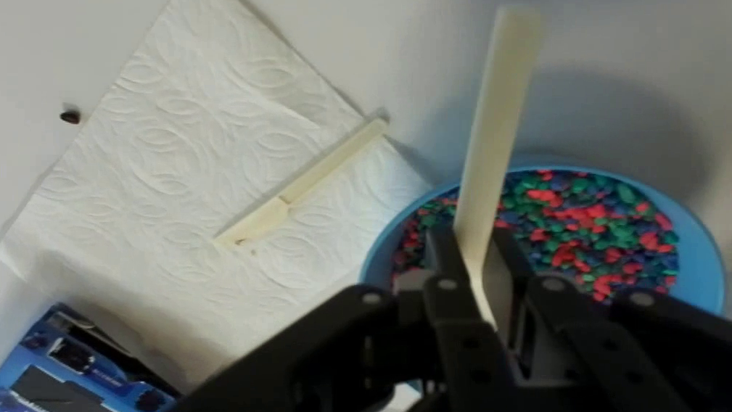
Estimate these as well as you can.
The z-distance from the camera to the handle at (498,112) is 14.2 centimetres.
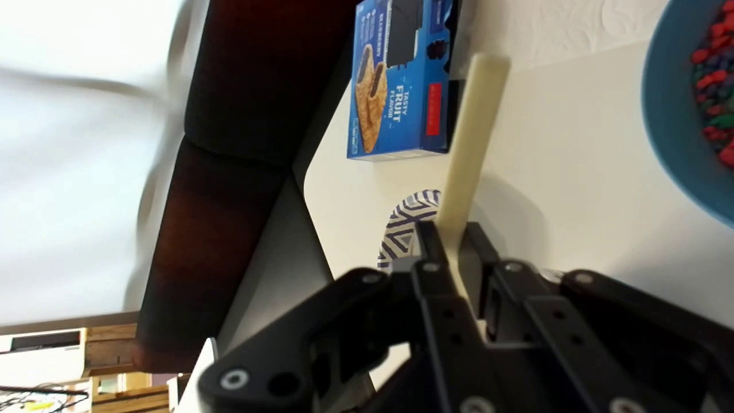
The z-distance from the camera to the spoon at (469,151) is 14.4 centimetres.
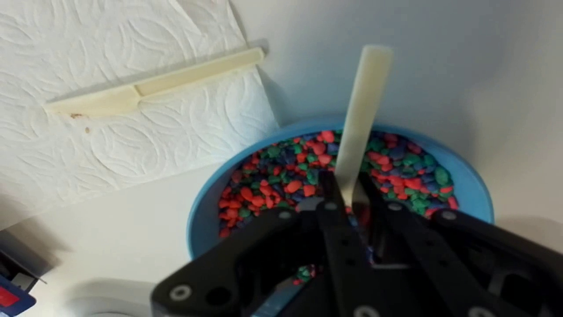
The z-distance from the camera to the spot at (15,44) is 18.6 centimetres.
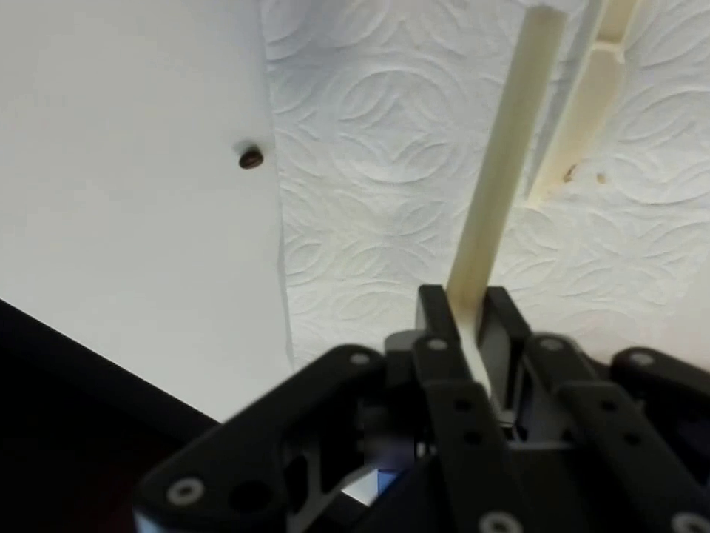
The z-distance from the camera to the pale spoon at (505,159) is 15.1 centimetres.
